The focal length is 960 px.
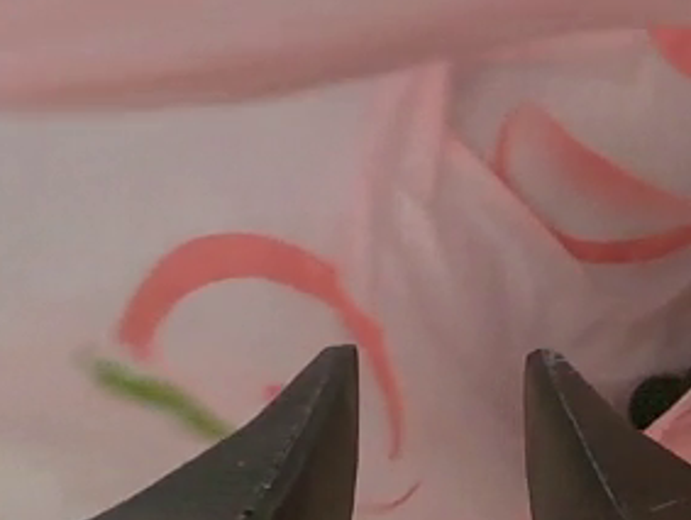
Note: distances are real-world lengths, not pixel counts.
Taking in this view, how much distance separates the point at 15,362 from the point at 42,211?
0.134 ft

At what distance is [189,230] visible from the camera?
25.4cm

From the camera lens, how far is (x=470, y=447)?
0.806 ft

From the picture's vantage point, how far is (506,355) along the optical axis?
0.24 metres

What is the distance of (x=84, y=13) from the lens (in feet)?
0.85

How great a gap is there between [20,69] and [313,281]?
0.10 meters

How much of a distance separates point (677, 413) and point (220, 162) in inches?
5.18

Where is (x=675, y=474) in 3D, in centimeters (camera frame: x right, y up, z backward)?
(3.2, -2.1, -9.0)

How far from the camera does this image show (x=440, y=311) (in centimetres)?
24.5

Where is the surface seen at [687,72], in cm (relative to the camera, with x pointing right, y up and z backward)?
(8.8, 4.9, -23.9)

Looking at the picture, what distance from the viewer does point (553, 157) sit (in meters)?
0.24

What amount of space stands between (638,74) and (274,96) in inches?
3.75

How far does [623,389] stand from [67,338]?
14.7 centimetres

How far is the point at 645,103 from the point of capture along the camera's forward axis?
0.24 metres

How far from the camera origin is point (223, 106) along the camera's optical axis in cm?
25.3

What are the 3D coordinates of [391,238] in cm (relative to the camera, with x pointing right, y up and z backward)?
(1.1, 0.6, -24.7)

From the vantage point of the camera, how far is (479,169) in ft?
0.80

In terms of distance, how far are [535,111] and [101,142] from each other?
115mm
